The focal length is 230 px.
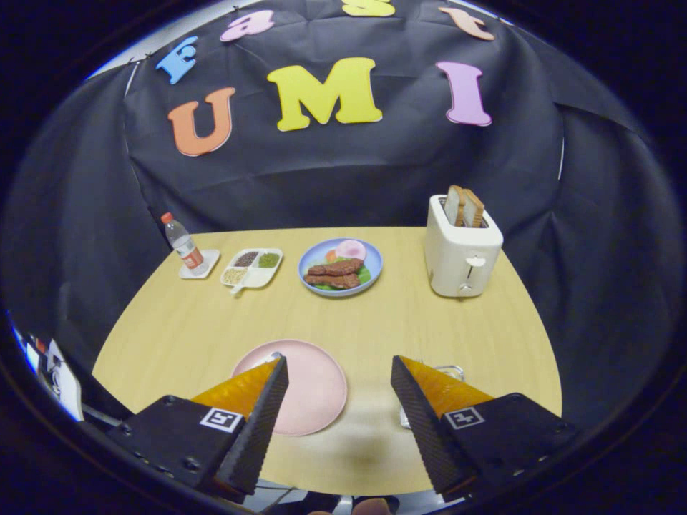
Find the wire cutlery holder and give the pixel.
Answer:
(449, 371)

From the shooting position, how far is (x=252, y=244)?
0.704 meters

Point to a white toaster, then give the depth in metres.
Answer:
[461,252], 0.363 metres

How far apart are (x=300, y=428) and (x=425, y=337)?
0.944 feet

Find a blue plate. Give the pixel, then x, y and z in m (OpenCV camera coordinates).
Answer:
[340, 267], at (-0.007, 0.025, 0.522)

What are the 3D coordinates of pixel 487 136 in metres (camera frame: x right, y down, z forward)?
(0.472, -0.459, 0.535)

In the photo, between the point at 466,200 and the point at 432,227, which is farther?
the point at 432,227

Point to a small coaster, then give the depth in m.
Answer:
[200,267], 0.585 m

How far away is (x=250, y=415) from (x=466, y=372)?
37.3 cm

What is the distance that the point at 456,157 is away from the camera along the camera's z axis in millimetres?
618

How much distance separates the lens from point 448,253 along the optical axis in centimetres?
38.2

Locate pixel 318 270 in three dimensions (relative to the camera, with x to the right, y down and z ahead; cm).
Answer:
(-5.5, 3.4, 51.6)

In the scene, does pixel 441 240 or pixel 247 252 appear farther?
pixel 247 252

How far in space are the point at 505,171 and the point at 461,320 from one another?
23.94 inches

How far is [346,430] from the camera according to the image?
9.69 inches

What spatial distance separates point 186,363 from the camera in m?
0.349

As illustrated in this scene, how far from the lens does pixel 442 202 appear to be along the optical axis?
482mm

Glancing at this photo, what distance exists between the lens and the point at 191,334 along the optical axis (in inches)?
16.46

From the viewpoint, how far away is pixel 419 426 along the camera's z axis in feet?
0.240

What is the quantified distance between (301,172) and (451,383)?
2.536 feet

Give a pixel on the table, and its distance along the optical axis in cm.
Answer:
(391, 322), 42.8 cm

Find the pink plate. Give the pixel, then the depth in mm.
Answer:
[316, 390], 311 mm

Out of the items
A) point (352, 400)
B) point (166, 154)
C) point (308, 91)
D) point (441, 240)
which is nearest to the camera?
point (352, 400)
